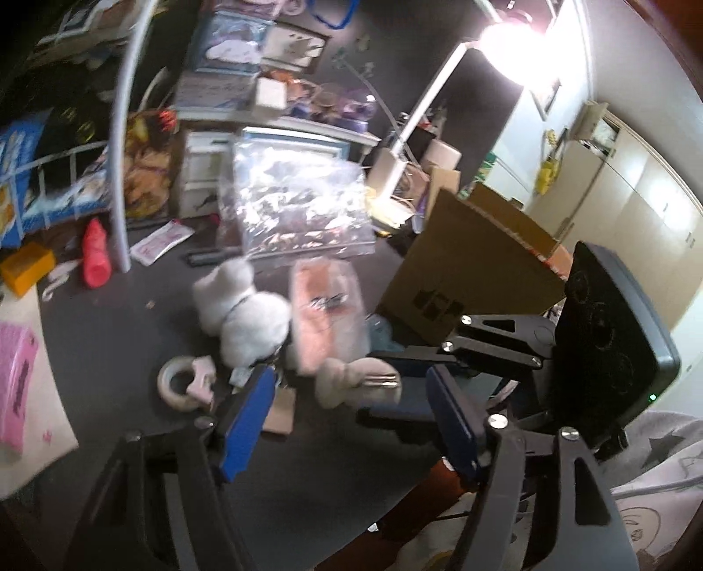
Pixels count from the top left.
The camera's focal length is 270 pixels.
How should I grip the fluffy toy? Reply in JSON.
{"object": "white fluffy plush", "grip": "around the body", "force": "light", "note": "soft, so it will squash; close slowly and lift gently"}

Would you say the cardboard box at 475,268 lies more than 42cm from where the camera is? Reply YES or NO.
NO

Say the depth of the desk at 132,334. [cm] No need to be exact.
around 18cm

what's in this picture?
A robot gripper and a second black arm are over a cluttered dark desk with a white fluffy plush, a tape roll, plastic packaging and a cardboard box under a bright lamp.

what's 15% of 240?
15% of 240 is 36.

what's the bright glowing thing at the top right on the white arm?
It's a desk lamp that is switched on.

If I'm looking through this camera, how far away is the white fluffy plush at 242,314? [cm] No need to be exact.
around 19cm

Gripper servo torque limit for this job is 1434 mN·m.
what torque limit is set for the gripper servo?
The gripper servo torque limit is 1434 mN·m.

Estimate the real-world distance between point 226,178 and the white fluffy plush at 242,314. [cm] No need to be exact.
around 19cm

